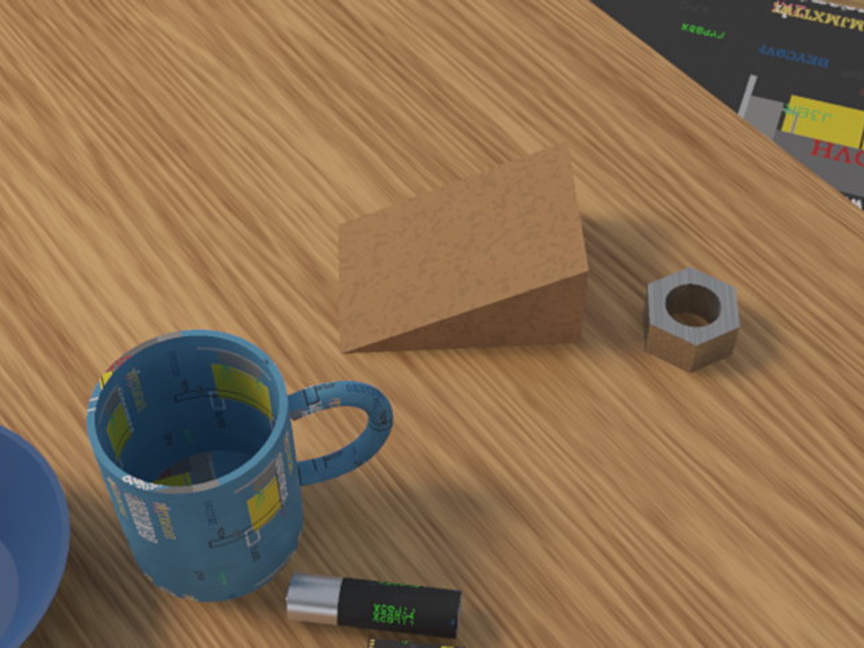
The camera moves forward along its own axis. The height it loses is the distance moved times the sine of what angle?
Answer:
51°
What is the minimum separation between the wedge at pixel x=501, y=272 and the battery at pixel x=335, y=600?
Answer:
0.115 metres
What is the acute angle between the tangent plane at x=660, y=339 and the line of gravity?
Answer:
0°
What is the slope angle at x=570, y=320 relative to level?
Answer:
90°
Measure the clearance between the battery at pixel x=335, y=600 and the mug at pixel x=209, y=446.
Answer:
0.009 metres
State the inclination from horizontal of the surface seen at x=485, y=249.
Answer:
25°
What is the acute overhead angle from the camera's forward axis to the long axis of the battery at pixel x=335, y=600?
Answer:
82°
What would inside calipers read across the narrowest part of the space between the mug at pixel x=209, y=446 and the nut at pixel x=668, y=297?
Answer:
0.128 metres
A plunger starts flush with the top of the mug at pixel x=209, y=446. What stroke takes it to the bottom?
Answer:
0.077 metres
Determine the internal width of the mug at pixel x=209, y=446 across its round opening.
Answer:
0.066 metres
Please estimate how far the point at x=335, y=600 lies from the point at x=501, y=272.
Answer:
0.164 metres
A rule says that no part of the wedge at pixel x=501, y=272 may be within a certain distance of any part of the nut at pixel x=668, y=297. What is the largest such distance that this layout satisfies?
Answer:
0.029 metres
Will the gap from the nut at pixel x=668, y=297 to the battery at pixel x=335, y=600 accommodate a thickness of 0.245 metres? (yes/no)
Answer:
no
